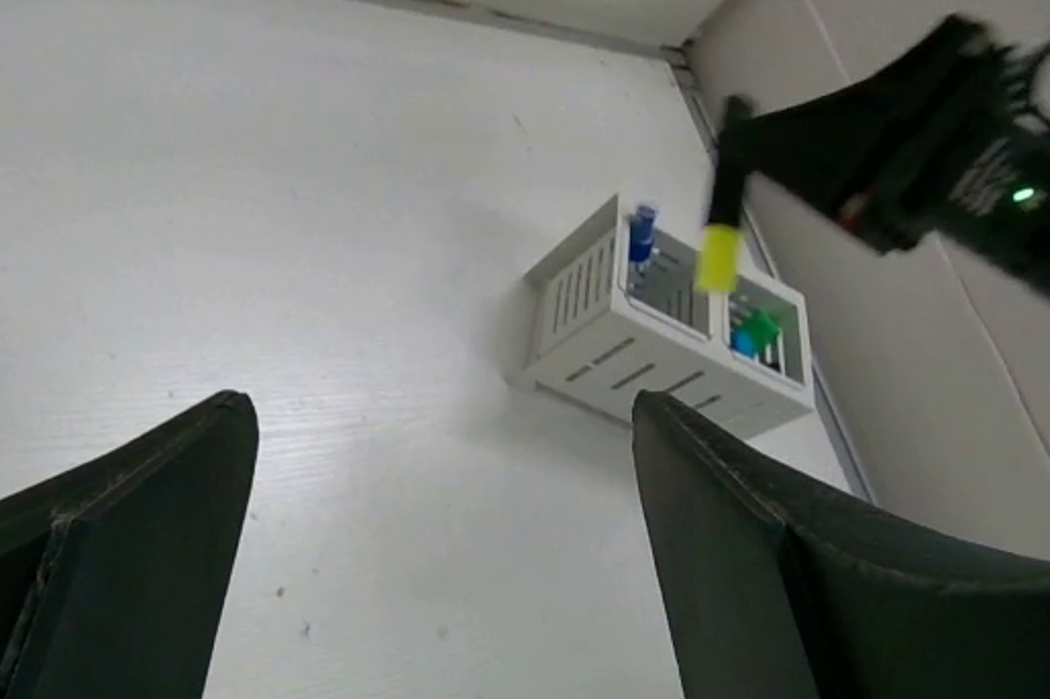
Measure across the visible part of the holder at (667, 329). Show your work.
Actual span ≈ 23.3 cm
Opposite edges: (529, 272), (813, 381)
Apparent span = √((813 - 529)² + (381 - 272)²) = 304 px
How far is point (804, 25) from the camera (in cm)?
85.9
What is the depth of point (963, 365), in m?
0.743
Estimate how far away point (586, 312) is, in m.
0.552
